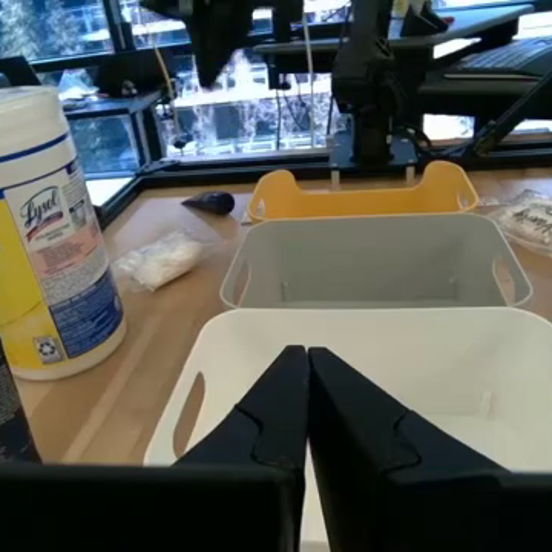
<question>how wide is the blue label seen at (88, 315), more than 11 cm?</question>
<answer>Nope.</answer>
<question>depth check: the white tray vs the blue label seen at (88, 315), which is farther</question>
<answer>The blue label.</answer>
